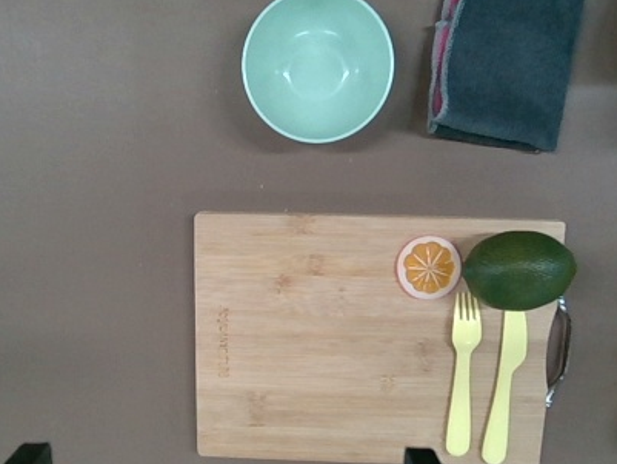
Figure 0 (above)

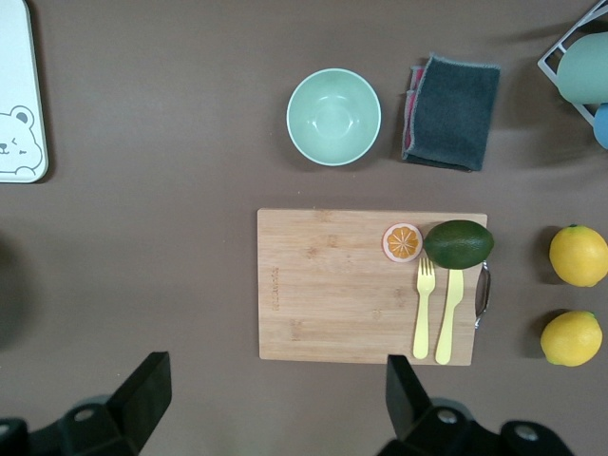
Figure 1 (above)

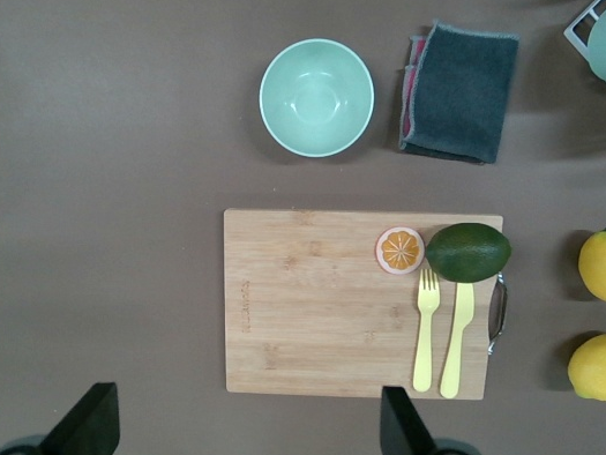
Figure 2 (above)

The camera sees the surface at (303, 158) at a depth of 54 centimeters.
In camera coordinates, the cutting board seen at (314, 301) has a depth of 56 centimeters.
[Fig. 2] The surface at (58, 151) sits 54 centimeters from the camera.
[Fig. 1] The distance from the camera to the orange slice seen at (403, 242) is 53 centimeters.
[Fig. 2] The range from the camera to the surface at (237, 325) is 56 centimeters.
